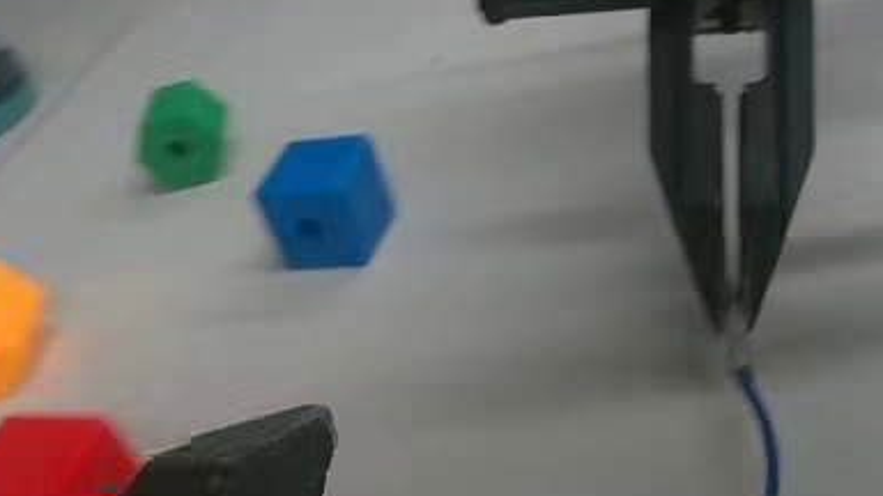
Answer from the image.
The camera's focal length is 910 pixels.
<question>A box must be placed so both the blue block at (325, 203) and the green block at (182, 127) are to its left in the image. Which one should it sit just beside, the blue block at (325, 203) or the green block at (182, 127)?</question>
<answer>the blue block</answer>
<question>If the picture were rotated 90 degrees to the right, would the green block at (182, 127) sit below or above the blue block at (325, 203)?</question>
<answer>above</answer>
